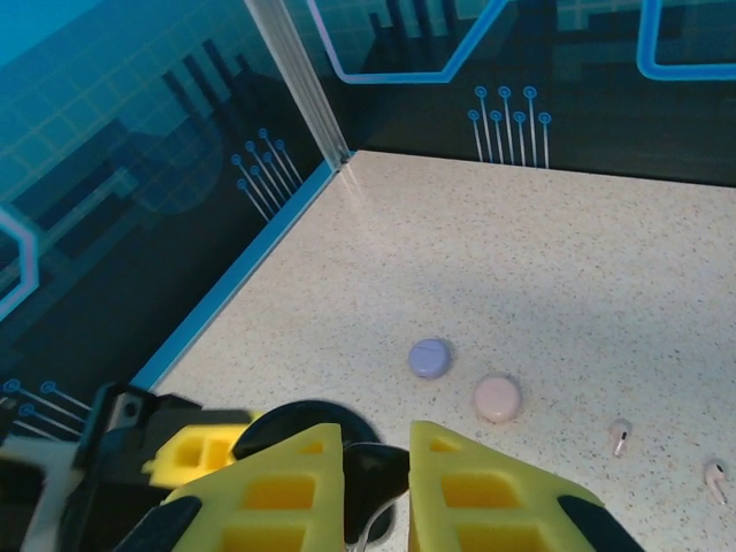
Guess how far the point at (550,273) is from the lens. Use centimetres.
57.1 centimetres, roughly.

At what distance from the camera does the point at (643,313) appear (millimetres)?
It's roughly 496 millimetres from the lens.

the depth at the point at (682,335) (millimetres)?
The point at (682,335) sits about 467 millimetres away.

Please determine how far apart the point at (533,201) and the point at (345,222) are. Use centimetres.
That's roughly 30.5 centimetres.

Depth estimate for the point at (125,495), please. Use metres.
Somewhere near 0.156 metres.

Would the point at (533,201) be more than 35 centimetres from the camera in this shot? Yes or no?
yes

